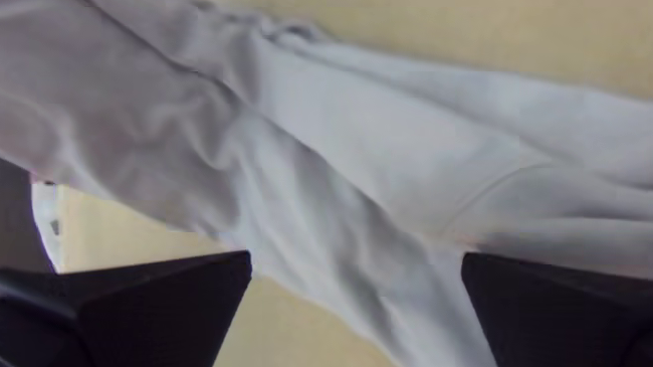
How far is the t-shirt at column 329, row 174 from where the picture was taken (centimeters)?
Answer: about 15.8 cm
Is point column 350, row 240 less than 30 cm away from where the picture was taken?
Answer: yes
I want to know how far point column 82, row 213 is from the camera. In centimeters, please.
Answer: about 42.7 cm
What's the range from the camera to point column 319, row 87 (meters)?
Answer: about 0.153 m
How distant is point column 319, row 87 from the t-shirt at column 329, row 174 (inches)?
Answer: about 1.6 in
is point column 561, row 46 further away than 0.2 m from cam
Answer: no
